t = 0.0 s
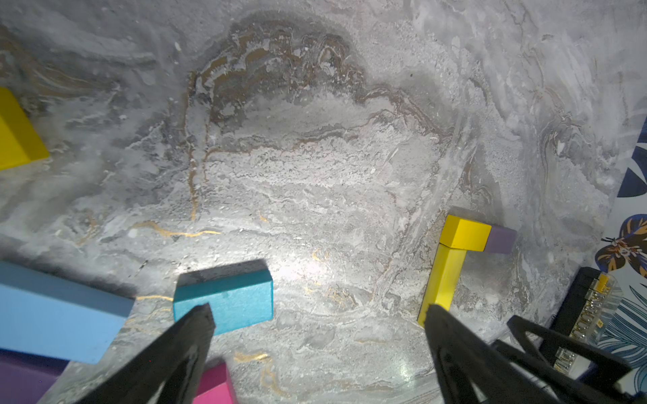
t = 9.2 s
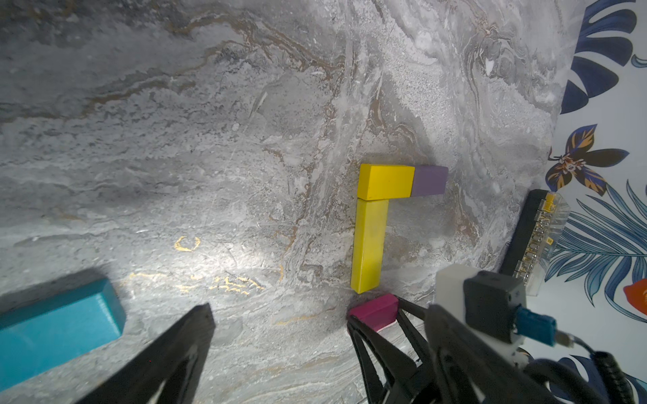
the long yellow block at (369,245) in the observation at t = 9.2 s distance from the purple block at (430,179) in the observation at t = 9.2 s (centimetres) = 9.8
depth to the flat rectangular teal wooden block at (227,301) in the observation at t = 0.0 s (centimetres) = 14.4
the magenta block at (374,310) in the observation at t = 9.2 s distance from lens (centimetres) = 24.0
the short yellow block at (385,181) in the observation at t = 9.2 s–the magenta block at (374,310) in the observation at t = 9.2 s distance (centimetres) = 13.1
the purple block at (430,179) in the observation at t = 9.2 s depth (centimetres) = 24.3
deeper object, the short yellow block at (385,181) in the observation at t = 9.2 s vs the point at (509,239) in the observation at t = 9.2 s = point at (509,239) in the observation at t = 9.2 s
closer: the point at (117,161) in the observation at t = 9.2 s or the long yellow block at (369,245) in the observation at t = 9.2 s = point at (117,161) in the observation at t = 9.2 s
